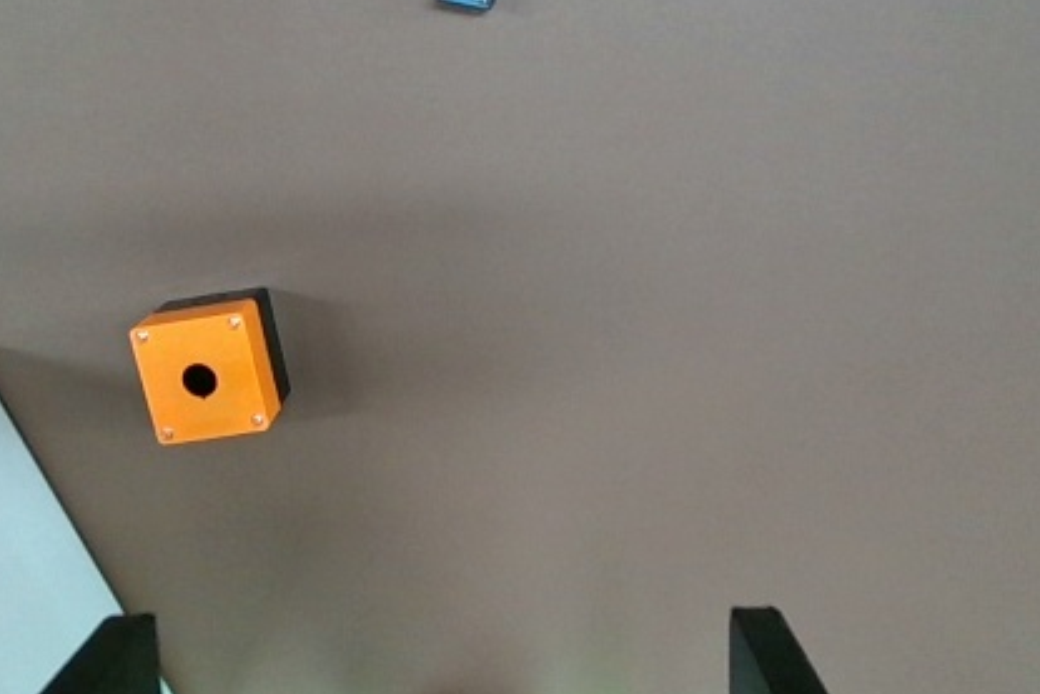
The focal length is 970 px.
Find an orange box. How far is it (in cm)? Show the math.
Position in the image: (211, 369)
Edges: (143, 382), (280, 352)
Size in pixels = √((280 − 143)² + (382 − 352)²) = 140 px
Real size ≈ 8.5 cm
Depth = focal length × real size ÷ size in pixels = 970 × 8.5 ÷ 140 = 58.9 cm
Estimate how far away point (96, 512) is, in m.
0.692
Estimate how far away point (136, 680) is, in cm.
14.2
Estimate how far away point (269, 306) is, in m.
0.647
